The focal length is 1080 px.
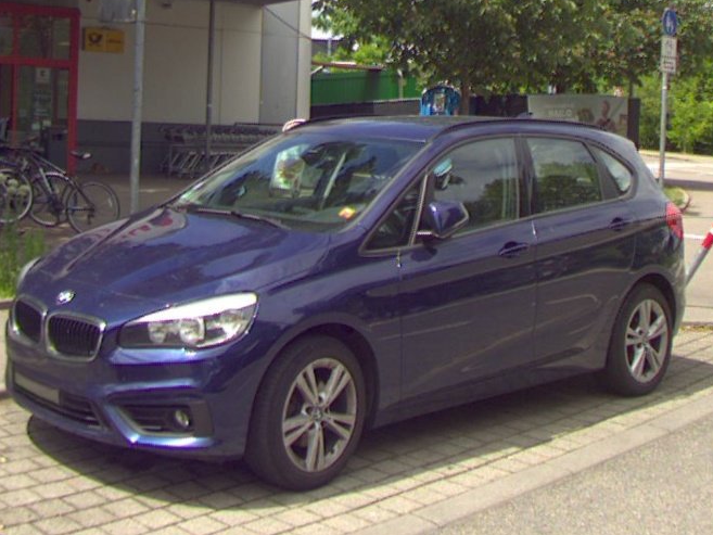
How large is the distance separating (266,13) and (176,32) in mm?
2765

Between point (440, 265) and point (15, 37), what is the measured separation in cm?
2323

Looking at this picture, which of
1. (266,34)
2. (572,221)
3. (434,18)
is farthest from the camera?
(266,34)

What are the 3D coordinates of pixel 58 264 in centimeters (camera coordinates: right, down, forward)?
(-143, -1, 506)

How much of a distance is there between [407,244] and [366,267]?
0.34 m

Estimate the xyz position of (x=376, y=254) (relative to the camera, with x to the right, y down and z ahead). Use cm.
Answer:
(8, -6, 495)

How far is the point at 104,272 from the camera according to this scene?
474 cm

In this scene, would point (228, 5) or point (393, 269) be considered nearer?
point (393, 269)

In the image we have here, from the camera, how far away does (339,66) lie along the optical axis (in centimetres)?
3558

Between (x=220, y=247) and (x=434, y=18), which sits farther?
(x=434, y=18)

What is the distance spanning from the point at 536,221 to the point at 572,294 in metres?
0.44

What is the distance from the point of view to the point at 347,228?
15.9ft

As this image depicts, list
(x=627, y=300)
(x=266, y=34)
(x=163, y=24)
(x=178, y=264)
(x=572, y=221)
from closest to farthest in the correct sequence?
(x=178, y=264)
(x=572, y=221)
(x=627, y=300)
(x=163, y=24)
(x=266, y=34)

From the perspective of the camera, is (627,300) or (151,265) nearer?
(151,265)

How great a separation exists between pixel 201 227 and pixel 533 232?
174cm

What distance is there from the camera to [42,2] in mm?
22238

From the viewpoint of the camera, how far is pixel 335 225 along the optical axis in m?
5.03

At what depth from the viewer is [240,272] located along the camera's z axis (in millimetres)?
4496

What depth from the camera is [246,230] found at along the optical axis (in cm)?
491

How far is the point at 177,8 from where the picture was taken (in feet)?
86.1

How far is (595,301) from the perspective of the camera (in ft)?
20.1

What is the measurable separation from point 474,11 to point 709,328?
380 inches

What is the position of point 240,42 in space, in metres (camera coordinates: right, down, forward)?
(-3.01, -5.59, 27.43)
